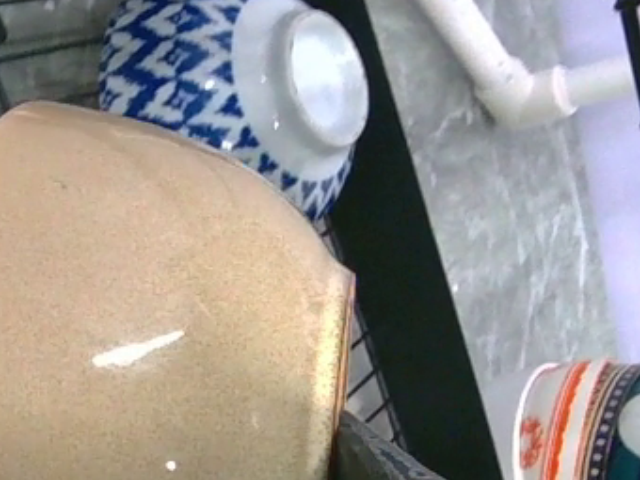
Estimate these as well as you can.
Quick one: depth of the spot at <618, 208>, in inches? 30.8 in.
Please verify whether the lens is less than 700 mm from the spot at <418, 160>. Yes.
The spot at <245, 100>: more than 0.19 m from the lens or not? Yes.
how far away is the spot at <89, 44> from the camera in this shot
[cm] 31.8 cm.
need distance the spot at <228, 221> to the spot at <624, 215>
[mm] 710 mm.
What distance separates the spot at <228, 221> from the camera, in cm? 12.8 cm.
